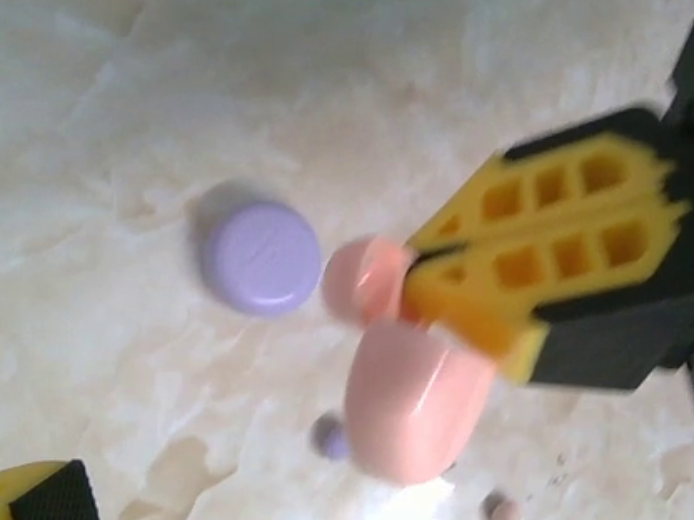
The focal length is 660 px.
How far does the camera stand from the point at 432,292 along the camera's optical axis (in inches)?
6.06

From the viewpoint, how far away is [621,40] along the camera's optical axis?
17.28 inches

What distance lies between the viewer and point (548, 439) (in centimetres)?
35.1

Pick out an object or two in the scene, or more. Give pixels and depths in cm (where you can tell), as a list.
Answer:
- lilac earbud (332, 440)
- closed lilac case (261, 255): 27.0 cm

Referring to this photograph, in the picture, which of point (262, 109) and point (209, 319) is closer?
point (209, 319)

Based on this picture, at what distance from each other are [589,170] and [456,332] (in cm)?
5.0

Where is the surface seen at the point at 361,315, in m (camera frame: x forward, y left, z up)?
(0.142, -0.003, -0.012)

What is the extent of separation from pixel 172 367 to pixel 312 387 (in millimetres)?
62

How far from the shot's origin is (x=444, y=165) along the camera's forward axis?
13.69 inches

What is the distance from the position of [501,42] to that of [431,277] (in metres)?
0.27

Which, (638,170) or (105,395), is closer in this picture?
(638,170)

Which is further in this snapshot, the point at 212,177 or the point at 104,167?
the point at 212,177

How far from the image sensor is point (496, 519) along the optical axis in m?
0.33

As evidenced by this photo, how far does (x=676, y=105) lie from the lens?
171mm

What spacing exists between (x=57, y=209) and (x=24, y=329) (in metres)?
0.05

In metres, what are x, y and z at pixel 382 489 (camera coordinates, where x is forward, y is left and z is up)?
(0.301, -0.017, -0.106)

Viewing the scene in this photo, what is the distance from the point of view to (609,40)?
0.43m

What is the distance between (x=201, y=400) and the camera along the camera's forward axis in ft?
0.89
